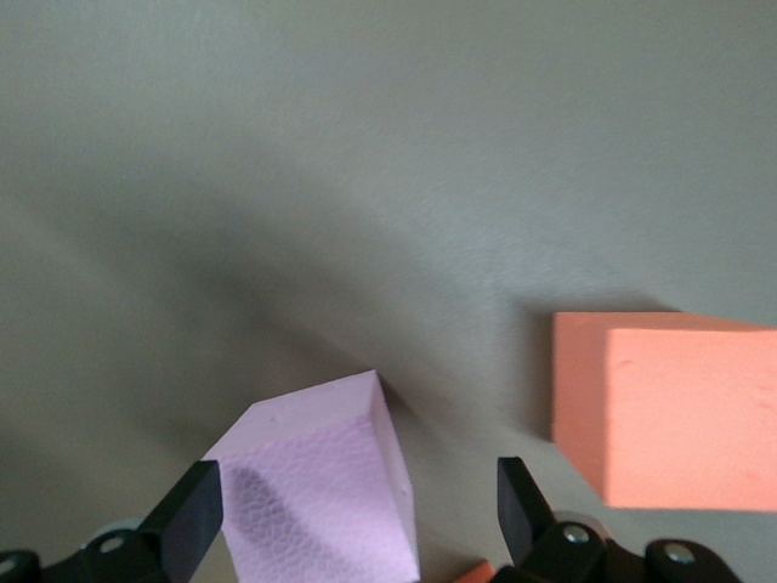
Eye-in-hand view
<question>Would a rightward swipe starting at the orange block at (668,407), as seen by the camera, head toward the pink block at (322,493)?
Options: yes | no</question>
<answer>no</answer>
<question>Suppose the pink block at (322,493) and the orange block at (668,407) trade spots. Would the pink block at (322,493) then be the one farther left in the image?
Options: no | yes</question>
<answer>no</answer>
